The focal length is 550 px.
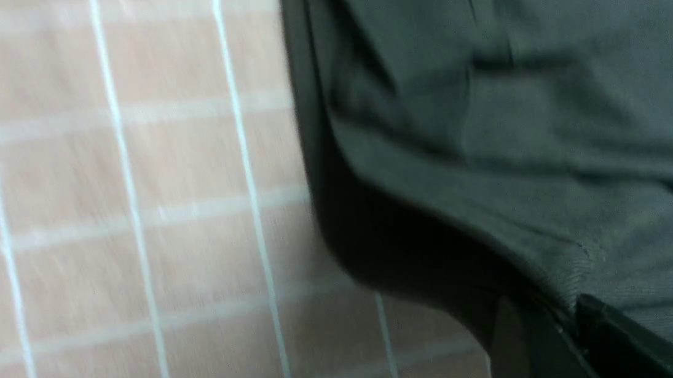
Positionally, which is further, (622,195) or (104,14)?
(622,195)

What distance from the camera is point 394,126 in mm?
258

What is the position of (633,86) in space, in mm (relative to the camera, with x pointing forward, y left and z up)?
(287, -152, 52)

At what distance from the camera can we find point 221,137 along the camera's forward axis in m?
0.240

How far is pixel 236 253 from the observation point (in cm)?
23.9

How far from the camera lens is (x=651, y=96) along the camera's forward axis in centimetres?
28.9

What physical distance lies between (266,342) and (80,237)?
8.8 cm

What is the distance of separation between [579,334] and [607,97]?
0.217m

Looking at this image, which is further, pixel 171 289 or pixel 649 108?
pixel 649 108

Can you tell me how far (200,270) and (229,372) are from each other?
0.045m

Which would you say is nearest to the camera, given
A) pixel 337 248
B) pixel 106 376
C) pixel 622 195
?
pixel 106 376

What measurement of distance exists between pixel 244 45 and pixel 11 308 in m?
0.142

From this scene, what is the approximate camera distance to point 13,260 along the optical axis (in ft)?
0.708

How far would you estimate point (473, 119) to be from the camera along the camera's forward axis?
0.871 feet

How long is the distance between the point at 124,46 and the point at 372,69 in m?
0.107

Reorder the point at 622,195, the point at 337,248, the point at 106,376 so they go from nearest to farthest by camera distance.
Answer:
the point at 106,376 → the point at 337,248 → the point at 622,195

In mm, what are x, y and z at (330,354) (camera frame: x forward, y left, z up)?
(248, 2, -75)

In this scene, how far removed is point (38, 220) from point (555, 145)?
0.235m

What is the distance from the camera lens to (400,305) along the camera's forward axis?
258 millimetres

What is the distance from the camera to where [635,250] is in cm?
27.3

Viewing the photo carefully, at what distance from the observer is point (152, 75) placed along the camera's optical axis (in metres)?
0.234

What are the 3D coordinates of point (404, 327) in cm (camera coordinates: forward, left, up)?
(25.8, -3.2, -6.5)

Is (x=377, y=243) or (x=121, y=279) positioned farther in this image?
(x=377, y=243)
